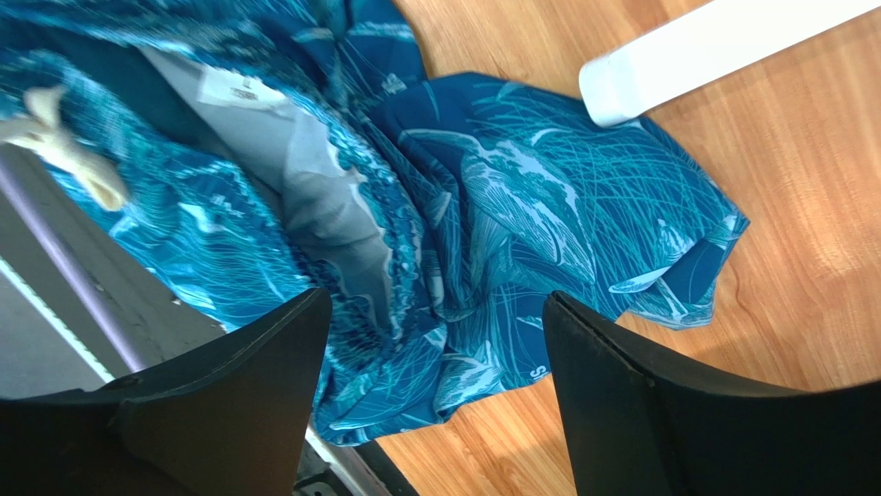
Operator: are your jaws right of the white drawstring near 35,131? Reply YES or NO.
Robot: YES
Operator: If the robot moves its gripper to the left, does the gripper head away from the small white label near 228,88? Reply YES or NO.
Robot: NO
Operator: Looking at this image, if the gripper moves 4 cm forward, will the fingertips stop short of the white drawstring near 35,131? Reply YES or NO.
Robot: YES
